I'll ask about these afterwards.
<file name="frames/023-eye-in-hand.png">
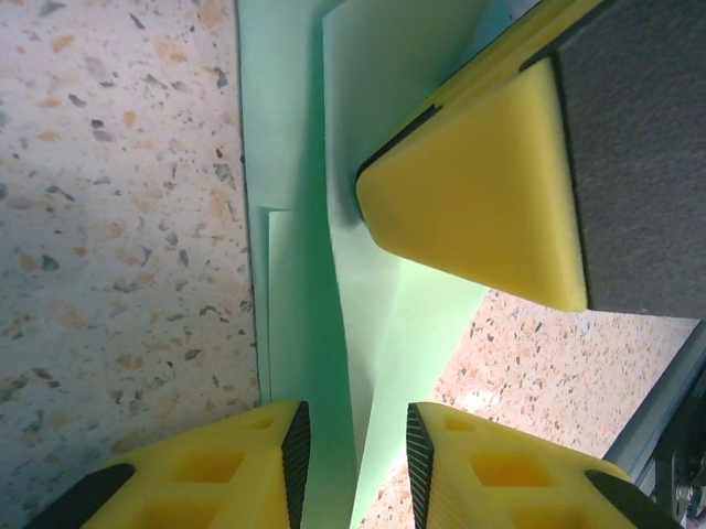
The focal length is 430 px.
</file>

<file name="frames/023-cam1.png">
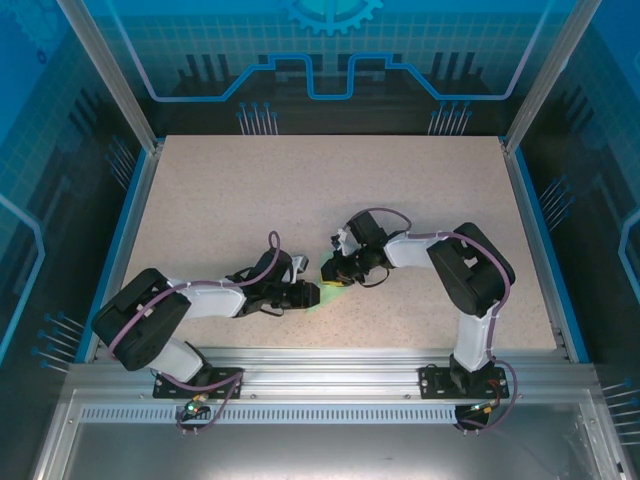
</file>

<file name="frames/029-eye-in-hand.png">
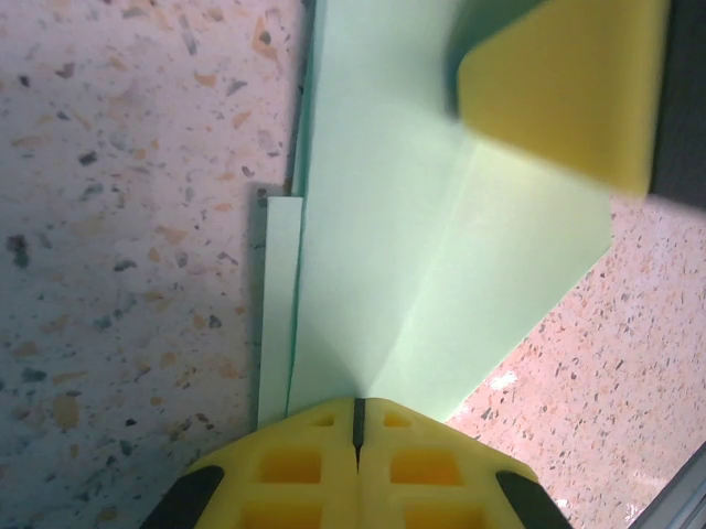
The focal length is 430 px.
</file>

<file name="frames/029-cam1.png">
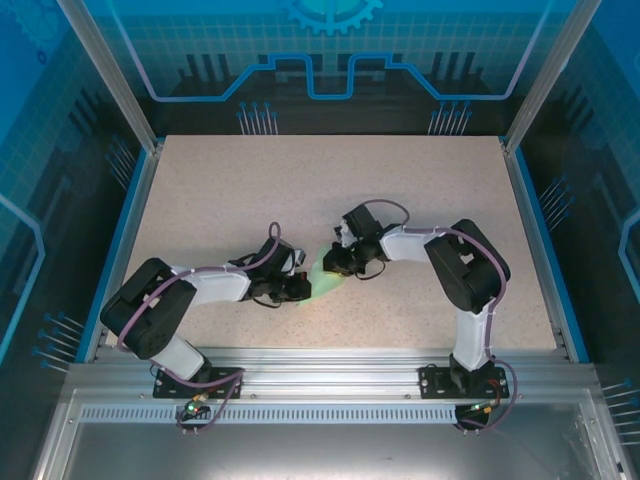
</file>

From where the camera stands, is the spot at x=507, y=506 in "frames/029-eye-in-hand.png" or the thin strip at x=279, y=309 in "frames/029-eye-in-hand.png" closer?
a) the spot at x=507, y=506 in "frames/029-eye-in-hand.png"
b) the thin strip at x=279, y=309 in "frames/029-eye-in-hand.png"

a

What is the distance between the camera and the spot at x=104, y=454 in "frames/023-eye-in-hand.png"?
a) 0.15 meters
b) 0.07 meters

b

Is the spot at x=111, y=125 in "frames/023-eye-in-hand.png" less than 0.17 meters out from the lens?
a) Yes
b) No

a

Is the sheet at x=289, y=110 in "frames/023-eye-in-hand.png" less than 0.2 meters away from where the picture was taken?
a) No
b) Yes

b

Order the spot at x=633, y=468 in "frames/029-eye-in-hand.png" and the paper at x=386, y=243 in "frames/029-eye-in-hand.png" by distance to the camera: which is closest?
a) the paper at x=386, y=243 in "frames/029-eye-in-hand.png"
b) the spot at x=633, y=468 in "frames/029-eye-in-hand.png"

a

